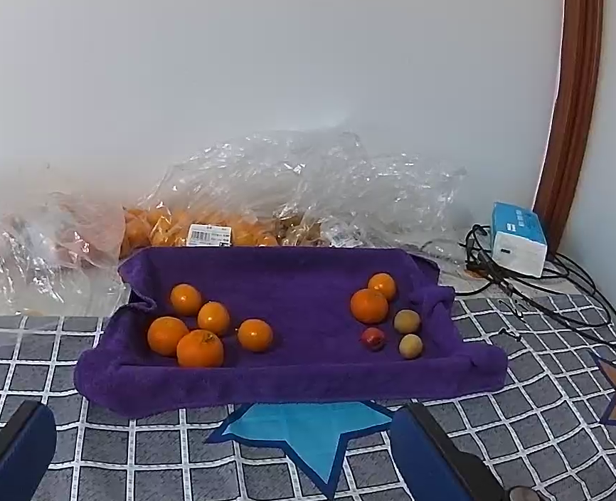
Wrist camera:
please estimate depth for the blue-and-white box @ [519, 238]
Approximately 60.2 cm.

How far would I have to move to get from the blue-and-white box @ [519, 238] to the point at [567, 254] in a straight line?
Approximately 23.7 cm.

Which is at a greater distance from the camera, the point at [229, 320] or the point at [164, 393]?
The point at [229, 320].

